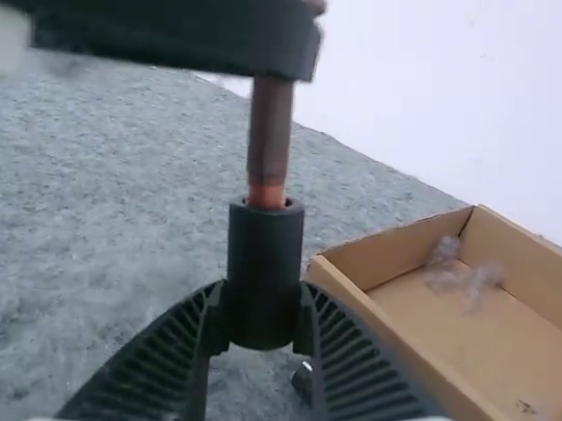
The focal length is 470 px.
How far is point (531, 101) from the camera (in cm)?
38.8
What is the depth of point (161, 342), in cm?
9.6
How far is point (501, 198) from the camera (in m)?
0.423
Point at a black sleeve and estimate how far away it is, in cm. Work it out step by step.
Position in the image: (263, 259)
Endpoints: (226, 271), (299, 275)
Apparent size = sqrt((299 - 226)**2 + (275 - 271)**2) = 73 px
True size ~ 1.9 cm
Distance from the camera = focal length * true size / apparent size = 470 * 1.9 / 73 = 12.2 cm
